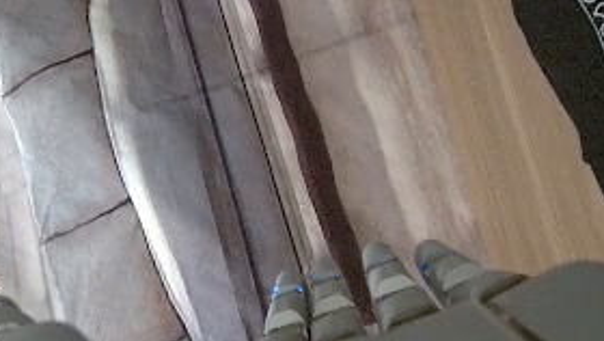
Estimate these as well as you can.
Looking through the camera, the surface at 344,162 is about 56 centimeters away.
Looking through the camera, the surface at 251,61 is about 59 centimeters away.
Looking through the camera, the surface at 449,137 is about 56 centimeters away.
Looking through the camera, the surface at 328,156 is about 56 centimeters away.
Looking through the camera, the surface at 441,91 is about 56 centimeters away.
